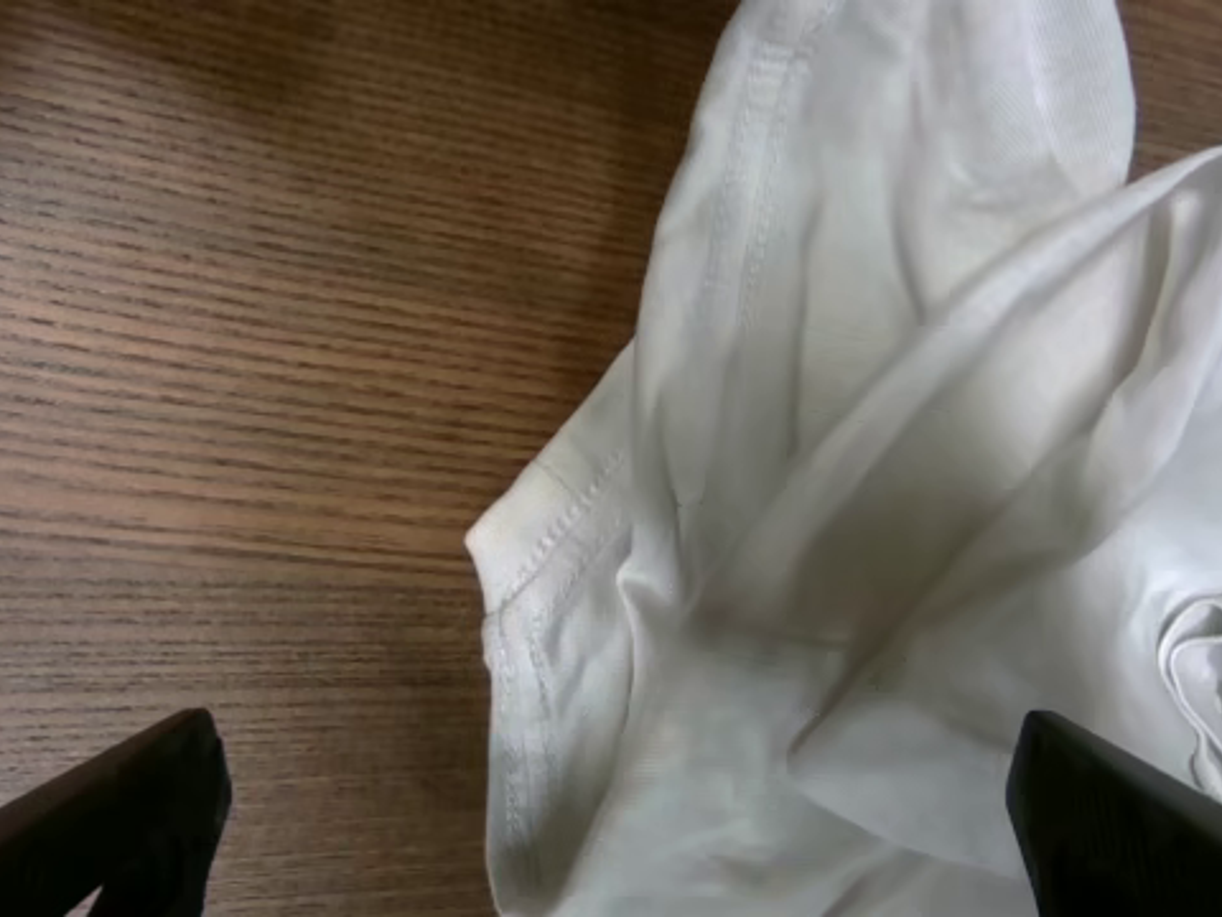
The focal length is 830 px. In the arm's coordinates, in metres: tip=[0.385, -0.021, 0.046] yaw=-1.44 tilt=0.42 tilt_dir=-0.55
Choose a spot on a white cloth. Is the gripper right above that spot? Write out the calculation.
White cloth: pixel (948, 487)
Where the gripper would land: (539, 617)
Gap right in the image ≈ 0.079 m
Gap up in the image ≈ 0.021 m
Image right, in the arm's axes = (cos(yaw), sin(yaw)) = (cos(-1.44), sin(-1.44)) = (0.130, -0.991)
Image up, in the arm's axes = (-sin(yaw), cos(yaw)) = (0.991, 0.130)
Move = gap right * image right + gap up * image up = 0.079 * (0.130, -0.991) + 0.021 * (0.991, 0.130) = (0.031, -0.076) m
Target = tip + move = (0.385, -0.021) + (0.031, -0.076) = (0.416, -0.097) m
Distance to move = sqrt(0.031^2 + (-0.076)^2) = 0.082 m
Lined up (within 0.02 m)? 0.082 >= 0.02, so no
